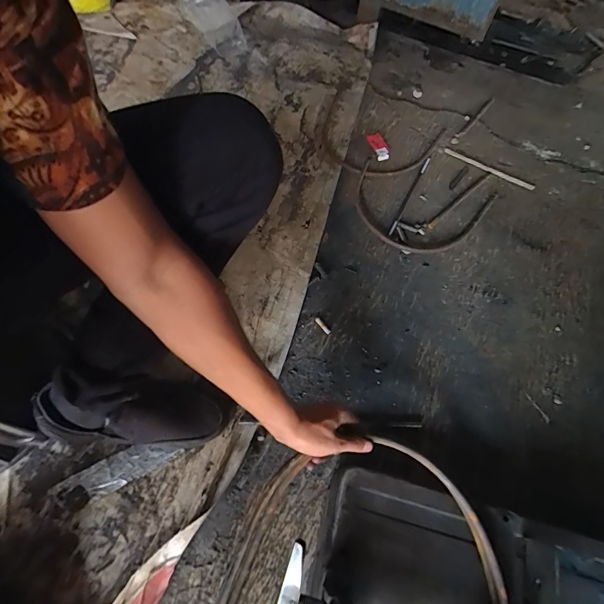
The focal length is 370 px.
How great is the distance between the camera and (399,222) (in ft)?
2.649

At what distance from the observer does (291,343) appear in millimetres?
672

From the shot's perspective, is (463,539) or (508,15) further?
(508,15)

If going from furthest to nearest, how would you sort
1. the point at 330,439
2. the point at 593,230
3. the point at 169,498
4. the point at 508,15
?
the point at 508,15 → the point at 593,230 → the point at 169,498 → the point at 330,439

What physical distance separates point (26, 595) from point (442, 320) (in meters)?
0.743

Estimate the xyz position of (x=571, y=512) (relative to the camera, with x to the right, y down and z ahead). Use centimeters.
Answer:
(39.9, 31.2, 55.0)

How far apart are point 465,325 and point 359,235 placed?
0.280m

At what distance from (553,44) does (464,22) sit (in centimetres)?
38.9

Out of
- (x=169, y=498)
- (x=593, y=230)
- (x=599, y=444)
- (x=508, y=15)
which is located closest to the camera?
(x=169, y=498)

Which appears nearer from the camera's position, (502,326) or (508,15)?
(502,326)

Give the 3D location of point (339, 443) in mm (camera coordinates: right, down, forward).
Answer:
(47, 179, 467)

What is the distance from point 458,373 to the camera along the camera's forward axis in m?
0.662

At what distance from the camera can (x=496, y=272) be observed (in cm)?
76.6

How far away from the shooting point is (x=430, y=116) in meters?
0.981

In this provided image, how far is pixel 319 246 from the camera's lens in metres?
0.777

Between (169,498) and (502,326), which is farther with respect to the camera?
(502,326)

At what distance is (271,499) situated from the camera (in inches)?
18.19

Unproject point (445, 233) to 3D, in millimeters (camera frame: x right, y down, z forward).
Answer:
(312, -150, 809)

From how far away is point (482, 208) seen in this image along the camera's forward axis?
33.05 inches

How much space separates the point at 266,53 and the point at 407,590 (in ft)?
4.232

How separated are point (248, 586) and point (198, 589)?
0.215 ft

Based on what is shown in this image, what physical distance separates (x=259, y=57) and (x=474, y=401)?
1086 millimetres

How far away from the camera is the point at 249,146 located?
361mm
